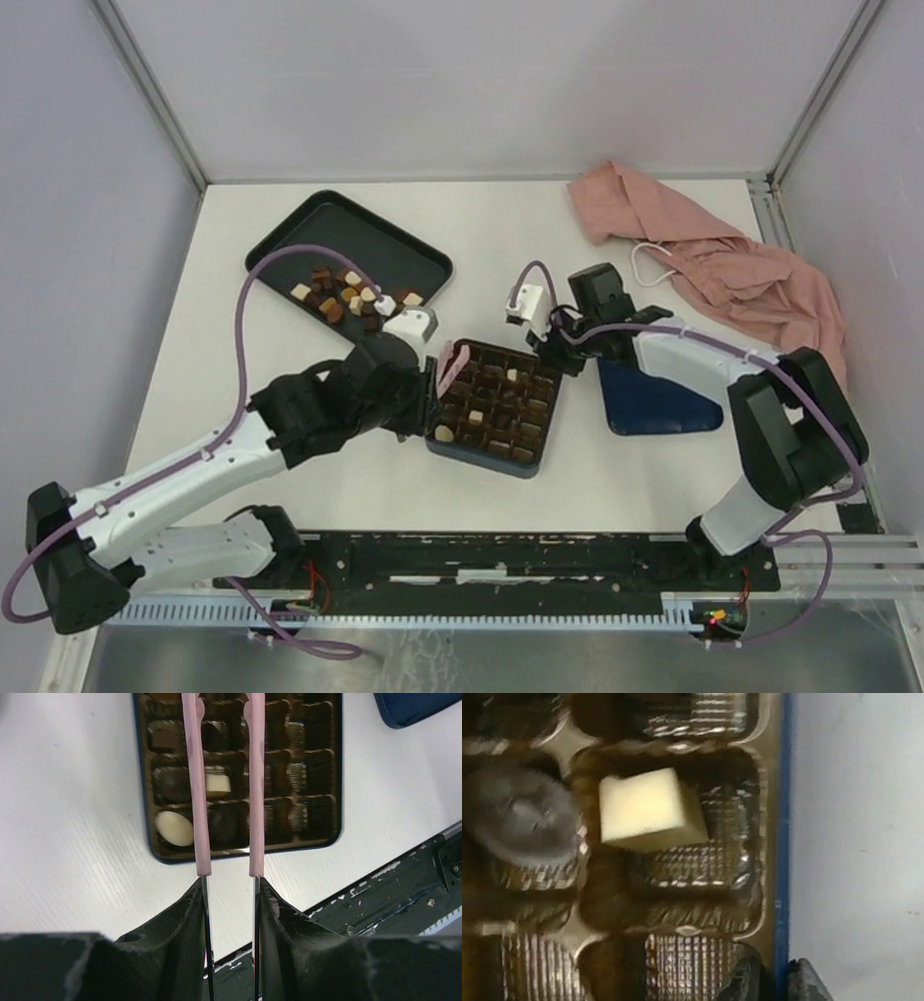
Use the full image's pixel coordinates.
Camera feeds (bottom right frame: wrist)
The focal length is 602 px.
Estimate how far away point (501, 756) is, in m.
0.159
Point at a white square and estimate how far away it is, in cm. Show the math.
Position in the image: (649, 806)
Edge pixels: (600, 818), (697, 806)
Span in pixels = √((697 - 600)² + (818 - 806)²) = 98 px
True span ≈ 2.5 cm
Depth = focal length · true span / span in pixels = 602 · 2.5 / 98 = 15.4 cm
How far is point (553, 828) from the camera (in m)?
0.166
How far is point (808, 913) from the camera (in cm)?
18.8
